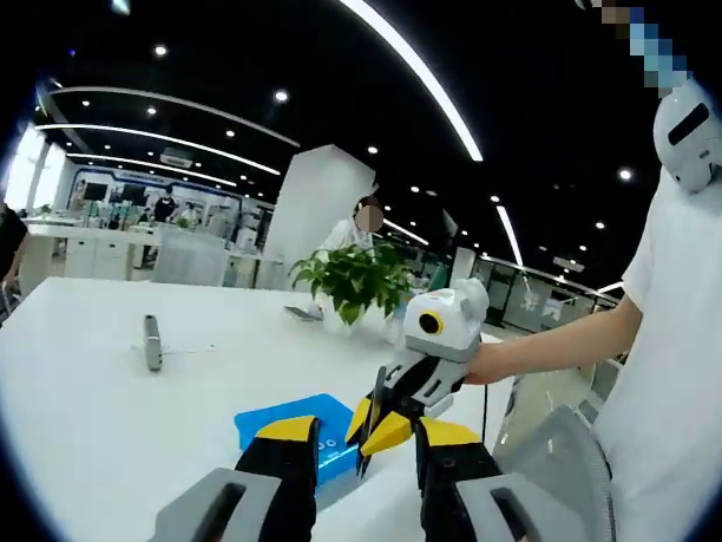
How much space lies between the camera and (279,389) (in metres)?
0.42

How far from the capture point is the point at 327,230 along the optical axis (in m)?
3.06

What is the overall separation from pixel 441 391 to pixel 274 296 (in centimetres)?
102.6

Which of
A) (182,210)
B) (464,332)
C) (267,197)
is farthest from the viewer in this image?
(267,197)

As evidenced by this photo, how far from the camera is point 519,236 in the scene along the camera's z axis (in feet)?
15.10

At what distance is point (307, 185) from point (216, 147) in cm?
232.0

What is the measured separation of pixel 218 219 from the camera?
292.7 cm

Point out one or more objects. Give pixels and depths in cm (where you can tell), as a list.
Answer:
- blue container [288, 413]
- potted plant [354, 280]: 73.7 cm
- tweezers [362, 459]: 17.9 cm

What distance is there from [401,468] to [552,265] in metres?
5.72

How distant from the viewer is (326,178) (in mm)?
2921

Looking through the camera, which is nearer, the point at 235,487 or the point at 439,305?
the point at 235,487

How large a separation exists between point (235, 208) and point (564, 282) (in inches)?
275.39

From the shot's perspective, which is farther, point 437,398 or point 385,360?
point 385,360

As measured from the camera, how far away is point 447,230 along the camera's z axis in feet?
7.55

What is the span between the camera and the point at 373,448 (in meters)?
0.17

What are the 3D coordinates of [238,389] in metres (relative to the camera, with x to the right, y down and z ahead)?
(-0.226, 0.208, 0.378)

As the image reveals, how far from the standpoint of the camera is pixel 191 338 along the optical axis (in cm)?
49.1

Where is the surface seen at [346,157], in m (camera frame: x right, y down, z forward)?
(-0.203, -1.502, 3.057)
